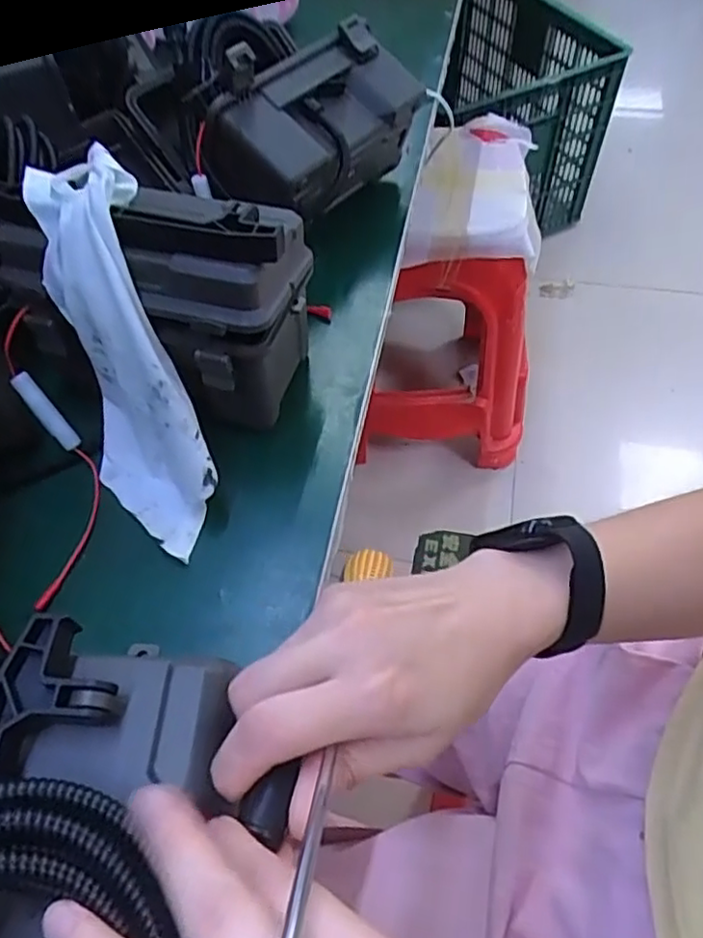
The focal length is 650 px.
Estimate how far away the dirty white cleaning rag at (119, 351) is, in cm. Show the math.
Opposite edges: (71, 167), (182, 562)
True span ≈ 25.4 cm
Span in the image = √((182 - 71)² + (562 - 167)²) = 410 px
Distance = focal length × true span / span in the image = 650 × 25.4 / 410 = 40.3 cm
